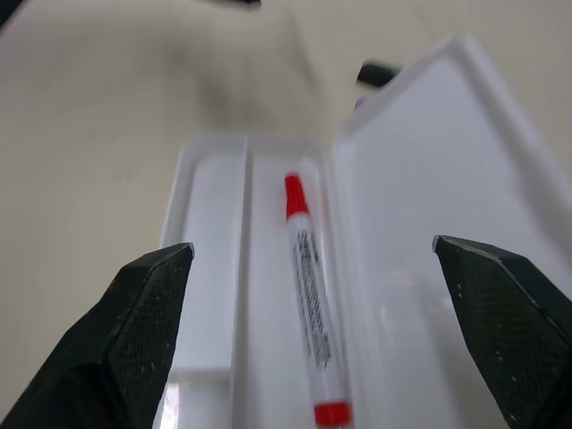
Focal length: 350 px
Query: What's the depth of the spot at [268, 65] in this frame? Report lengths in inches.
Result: approx. 11.7 inches
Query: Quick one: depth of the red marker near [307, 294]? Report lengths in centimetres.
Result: approx. 16.7 centimetres
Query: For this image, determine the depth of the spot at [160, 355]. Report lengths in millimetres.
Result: approx. 75 millimetres
